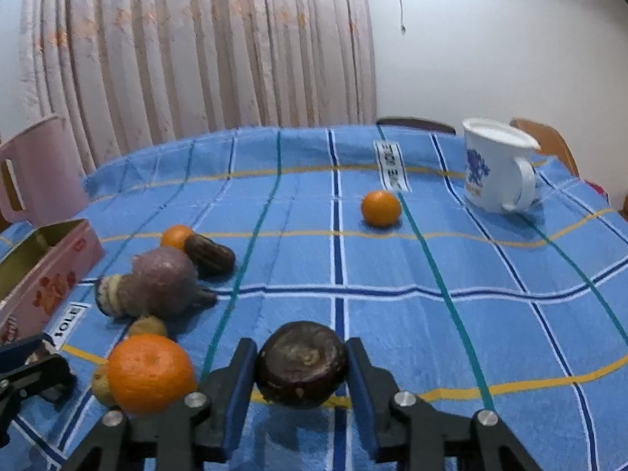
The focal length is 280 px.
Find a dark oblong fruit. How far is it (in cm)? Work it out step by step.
Position in the image: (302, 362)
Edge pixels: (259, 353), (345, 376)
Apparent size = √((345 - 259)² + (376 - 353)²) = 89 px
Real size ≈ 3.5 cm
Distance from the camera = focal length × real size / apparent size = 280 × 3.5 / 89 = 11.0 cm
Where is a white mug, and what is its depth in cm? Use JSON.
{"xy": [500, 178], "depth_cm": 24.3}
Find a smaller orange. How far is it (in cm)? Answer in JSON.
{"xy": [176, 234], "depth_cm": 22.6}
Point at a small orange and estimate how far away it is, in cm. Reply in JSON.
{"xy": [150, 372], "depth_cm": 11.3}
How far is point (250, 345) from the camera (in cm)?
10.9
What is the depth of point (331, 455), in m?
0.11
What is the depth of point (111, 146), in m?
0.88
